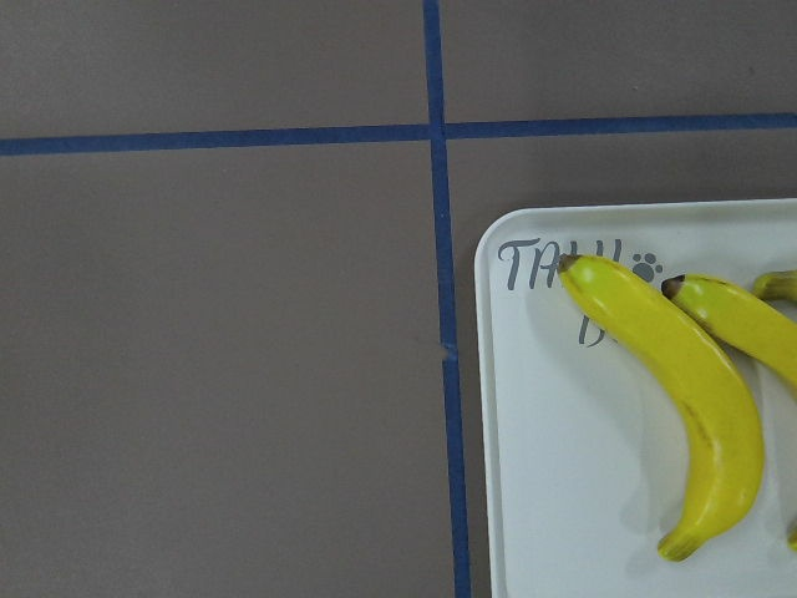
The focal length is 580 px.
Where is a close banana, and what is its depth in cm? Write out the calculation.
Pixel: (695, 373)
Opposite edges: (633, 273), (725, 531)
Size in pixels = sqrt((725 - 633)^2 + (531 - 273)^2) = 274 px
Real size: about 16.4 cm
Depth = focal length * real size / size in pixels = 580 * 16.4 / 274 = 34.7 cm
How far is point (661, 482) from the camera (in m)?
0.365
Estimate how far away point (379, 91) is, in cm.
35.6
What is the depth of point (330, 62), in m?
0.354
